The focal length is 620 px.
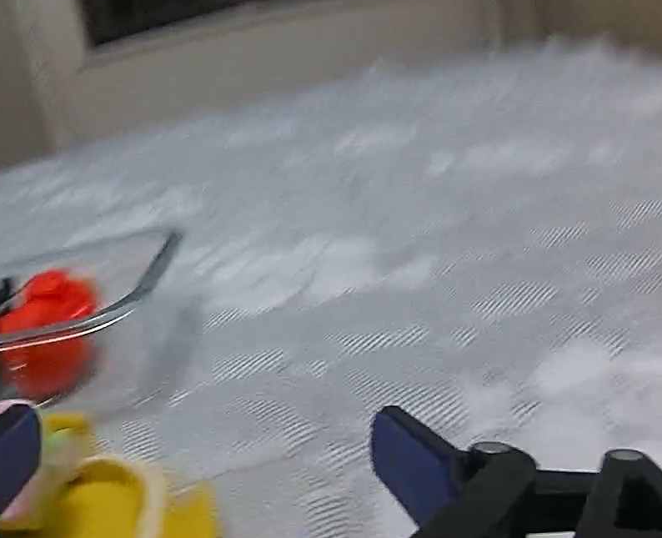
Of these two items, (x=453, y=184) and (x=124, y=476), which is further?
(x=453, y=184)

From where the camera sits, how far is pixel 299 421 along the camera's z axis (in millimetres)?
260

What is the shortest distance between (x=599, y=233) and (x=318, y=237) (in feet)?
0.690

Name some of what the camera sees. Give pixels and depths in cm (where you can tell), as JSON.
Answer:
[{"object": "container", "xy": [141, 283]}, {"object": "lid", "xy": [120, 516], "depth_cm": 21.1}]

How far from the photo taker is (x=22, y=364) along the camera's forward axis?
0.291 m

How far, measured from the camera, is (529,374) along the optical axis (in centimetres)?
26.1

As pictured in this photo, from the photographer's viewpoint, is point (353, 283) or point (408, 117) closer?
point (353, 283)

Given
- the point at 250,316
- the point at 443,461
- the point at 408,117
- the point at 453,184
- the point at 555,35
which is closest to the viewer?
the point at 443,461

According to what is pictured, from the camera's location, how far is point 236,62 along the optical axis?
2.137 meters

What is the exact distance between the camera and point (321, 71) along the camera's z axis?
2.178 metres

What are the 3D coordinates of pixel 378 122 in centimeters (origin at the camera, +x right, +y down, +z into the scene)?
(7.0, -20.3, 85.4)

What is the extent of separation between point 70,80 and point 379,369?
2170 mm

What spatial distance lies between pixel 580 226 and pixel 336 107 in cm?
70.9

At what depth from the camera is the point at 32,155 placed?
206.2 centimetres

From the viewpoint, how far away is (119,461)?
0.232 m

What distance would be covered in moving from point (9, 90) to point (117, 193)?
1583mm

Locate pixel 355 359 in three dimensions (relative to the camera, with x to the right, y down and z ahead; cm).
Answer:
(1.3, 4.4, 30.2)

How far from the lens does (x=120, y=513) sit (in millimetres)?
213
